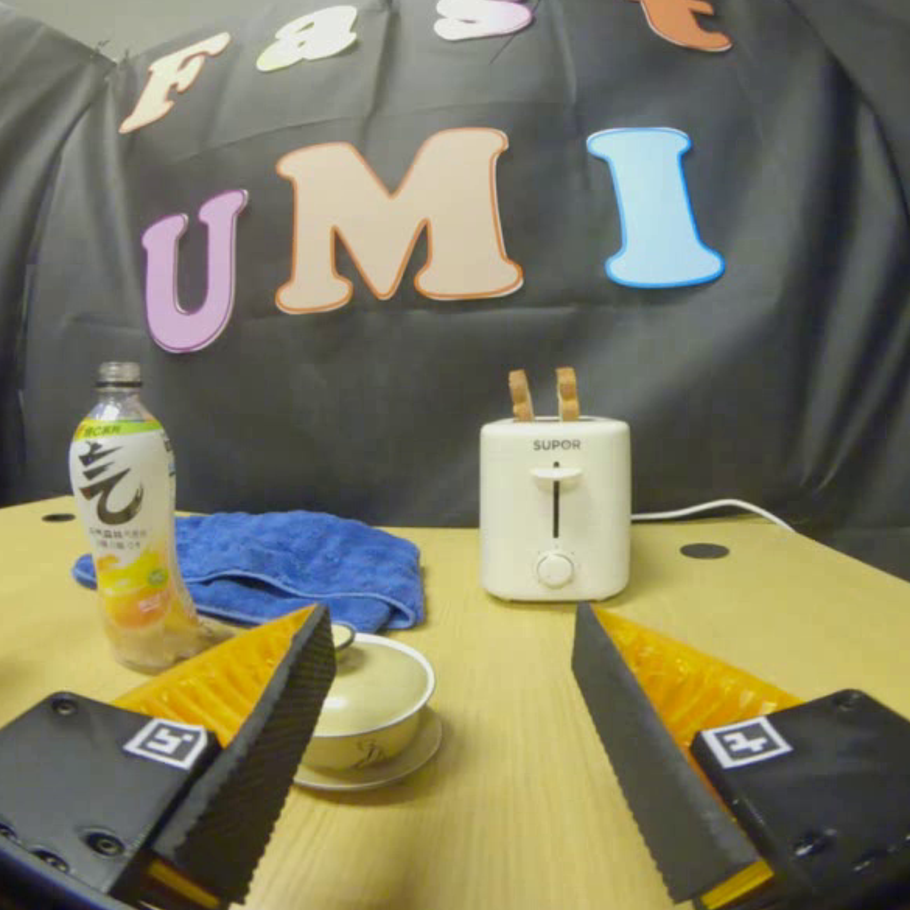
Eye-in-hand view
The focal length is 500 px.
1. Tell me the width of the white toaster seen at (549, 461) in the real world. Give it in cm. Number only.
13.3
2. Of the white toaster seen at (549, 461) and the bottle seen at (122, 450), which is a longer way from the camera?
white toaster
